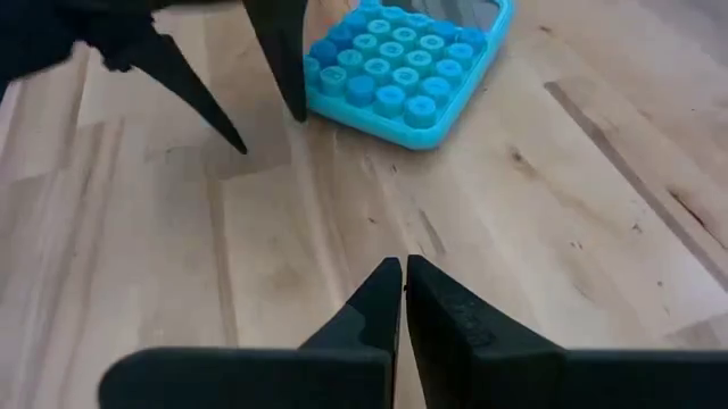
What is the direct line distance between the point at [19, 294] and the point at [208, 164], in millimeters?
109 mm

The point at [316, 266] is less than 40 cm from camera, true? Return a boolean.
true

